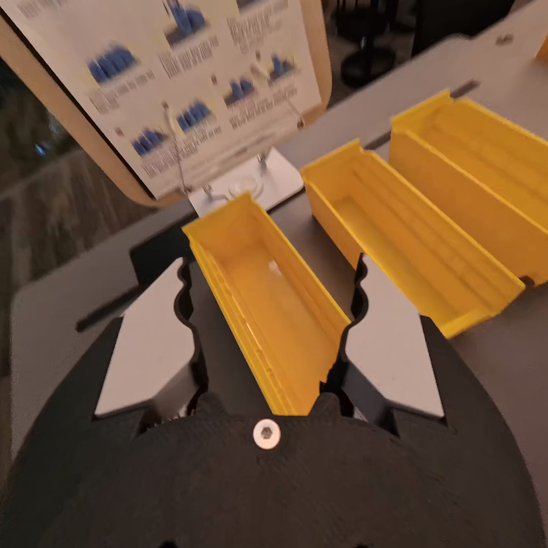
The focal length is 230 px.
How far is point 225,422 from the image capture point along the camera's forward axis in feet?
0.171

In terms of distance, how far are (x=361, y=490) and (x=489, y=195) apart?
0.365 metres

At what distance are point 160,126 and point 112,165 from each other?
7.7 centimetres

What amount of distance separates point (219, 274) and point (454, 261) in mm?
302

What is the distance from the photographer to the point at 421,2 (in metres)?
0.616

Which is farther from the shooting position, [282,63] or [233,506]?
[282,63]

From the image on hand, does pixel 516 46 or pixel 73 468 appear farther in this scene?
pixel 516 46

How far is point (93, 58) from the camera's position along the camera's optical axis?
235 mm

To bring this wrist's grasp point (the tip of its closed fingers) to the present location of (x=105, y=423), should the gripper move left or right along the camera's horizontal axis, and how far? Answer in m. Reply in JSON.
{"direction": "left", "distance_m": 0.040}

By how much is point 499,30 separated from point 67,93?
3.213ft

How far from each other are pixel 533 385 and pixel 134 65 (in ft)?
1.917

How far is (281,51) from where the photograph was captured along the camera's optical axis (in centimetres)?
29.4

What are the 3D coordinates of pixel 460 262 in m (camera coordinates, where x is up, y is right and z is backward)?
(0.014, 0.226, -0.279)

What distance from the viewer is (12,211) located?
75.96 inches

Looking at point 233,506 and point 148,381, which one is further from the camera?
point 148,381

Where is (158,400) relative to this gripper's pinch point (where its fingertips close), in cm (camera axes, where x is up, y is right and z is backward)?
(-4.8, -3.0, 9.1)

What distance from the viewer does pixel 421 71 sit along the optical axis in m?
0.544

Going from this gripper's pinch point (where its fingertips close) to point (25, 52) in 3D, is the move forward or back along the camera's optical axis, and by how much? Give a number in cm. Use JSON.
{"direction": "forward", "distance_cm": 6.2}

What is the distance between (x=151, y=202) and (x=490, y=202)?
44.3cm

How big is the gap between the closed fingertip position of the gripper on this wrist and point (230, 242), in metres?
0.230

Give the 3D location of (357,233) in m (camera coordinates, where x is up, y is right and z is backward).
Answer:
(0.070, 0.145, -0.399)

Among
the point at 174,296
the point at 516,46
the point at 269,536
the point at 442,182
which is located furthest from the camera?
the point at 516,46

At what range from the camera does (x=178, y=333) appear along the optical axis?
0.261ft

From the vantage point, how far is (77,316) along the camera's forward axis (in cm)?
44.2

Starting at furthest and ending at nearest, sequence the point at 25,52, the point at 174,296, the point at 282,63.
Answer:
the point at 282,63
the point at 25,52
the point at 174,296

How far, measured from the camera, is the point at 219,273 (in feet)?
1.058

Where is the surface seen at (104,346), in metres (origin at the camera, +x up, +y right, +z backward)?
(-0.024, -0.055, -0.075)
